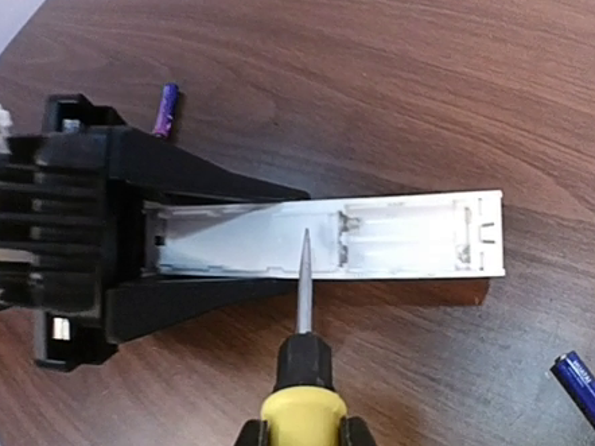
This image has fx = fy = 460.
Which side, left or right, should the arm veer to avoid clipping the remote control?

left

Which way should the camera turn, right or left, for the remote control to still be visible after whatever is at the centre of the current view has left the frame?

right

